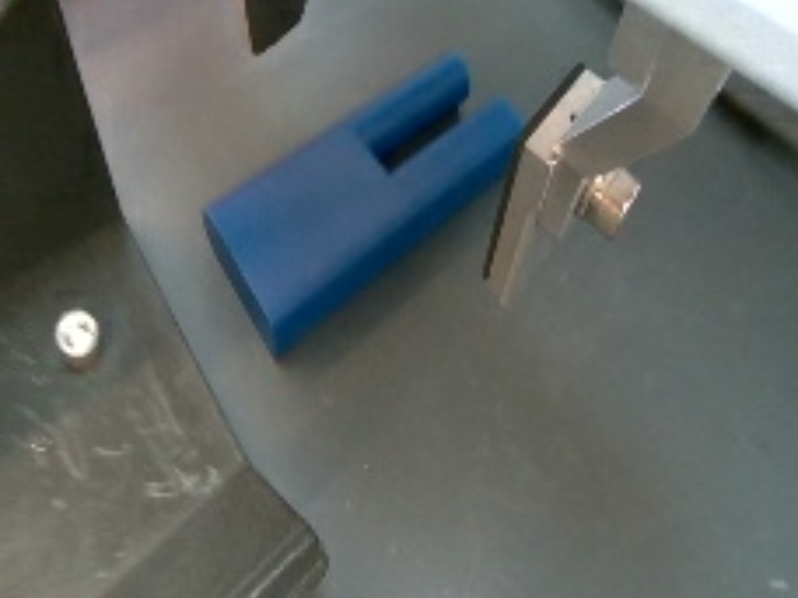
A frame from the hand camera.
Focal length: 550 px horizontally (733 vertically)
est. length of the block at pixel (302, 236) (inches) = 3.9
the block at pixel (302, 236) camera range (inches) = 6.0
